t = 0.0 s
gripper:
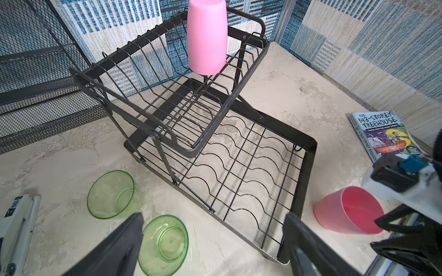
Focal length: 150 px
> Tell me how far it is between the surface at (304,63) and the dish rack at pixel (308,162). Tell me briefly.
~54.9 cm
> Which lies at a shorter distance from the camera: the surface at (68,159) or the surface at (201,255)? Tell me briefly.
The surface at (201,255), I think.
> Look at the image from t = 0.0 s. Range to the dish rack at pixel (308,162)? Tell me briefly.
Approximately 40.3 cm.
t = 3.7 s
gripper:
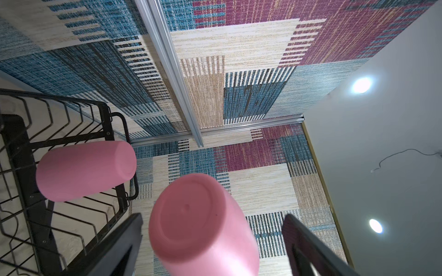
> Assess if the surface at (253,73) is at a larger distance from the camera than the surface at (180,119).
no
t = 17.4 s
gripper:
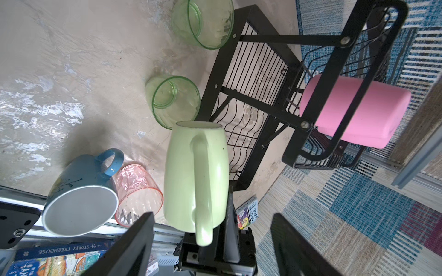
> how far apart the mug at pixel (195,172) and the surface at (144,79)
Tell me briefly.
Looks like 22.8 cm.
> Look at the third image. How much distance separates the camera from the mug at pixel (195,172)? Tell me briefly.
The mug at pixel (195,172) sits about 13.8 cm away.
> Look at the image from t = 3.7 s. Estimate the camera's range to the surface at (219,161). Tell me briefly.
About 82.2 cm.
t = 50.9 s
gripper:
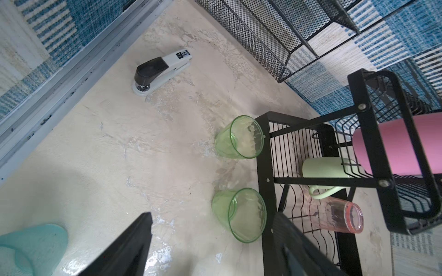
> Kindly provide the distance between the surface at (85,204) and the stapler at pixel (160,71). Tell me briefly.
That's roughly 24.7 cm.
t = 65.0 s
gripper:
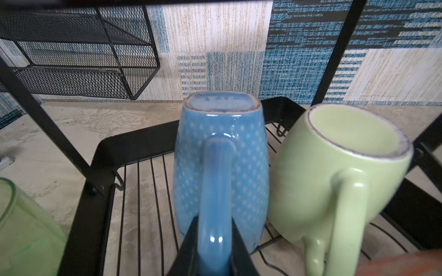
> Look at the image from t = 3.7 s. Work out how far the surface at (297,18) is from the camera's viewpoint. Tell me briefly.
The depth is 32.2 cm.
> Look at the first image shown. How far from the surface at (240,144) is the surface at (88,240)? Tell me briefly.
approx 40.2 cm
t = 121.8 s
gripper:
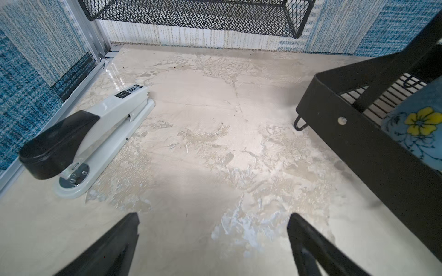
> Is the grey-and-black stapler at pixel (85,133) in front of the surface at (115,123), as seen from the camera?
yes
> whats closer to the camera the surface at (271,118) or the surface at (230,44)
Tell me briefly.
The surface at (271,118), by the look of it.
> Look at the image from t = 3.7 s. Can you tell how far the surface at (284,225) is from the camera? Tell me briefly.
9.8 cm from the camera.
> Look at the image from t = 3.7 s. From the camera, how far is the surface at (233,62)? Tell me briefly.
Around 42.2 cm.
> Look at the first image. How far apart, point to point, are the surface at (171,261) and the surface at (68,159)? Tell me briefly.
The distance is about 36.4 cm.
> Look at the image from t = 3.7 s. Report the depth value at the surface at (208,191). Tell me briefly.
Looks like 11.2 cm.
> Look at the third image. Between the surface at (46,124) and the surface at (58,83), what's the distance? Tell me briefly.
6.1 cm or so.
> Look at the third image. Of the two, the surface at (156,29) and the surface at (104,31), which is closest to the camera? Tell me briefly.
It looks like the surface at (104,31) is nearer.
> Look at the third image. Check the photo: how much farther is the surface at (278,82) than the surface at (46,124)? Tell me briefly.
Around 28.4 cm deeper.
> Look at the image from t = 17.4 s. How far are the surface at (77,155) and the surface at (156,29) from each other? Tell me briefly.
It comes to 24.9 cm.
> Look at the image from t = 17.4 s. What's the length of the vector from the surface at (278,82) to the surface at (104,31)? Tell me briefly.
The distance is about 47.5 cm.
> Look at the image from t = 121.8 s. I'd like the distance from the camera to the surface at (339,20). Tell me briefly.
Depth: 34.6 cm.
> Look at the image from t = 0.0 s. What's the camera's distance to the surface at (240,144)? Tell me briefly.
It's roughly 44.3 cm from the lens.
